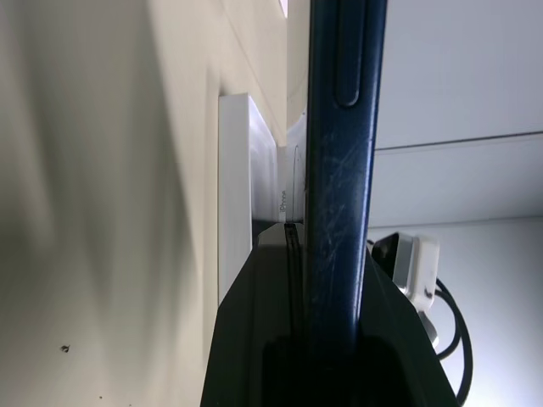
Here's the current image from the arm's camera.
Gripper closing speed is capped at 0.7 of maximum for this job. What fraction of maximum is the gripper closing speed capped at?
The gripper closing speed is capped at 0.7 of maximum.
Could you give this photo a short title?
Dark bar over a pale surface
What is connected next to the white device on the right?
A black cable
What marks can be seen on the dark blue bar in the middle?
It has fine, light scratches on its surface.
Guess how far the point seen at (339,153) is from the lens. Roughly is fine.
Looks like 0.06 meters.
